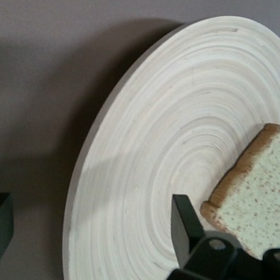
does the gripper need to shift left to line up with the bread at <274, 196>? no
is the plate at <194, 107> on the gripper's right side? yes
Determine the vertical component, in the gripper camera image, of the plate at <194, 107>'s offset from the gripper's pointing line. up by 4.1 centimetres
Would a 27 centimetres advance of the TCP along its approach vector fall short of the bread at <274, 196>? no
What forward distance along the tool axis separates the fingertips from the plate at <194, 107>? approx. 11.8 centimetres
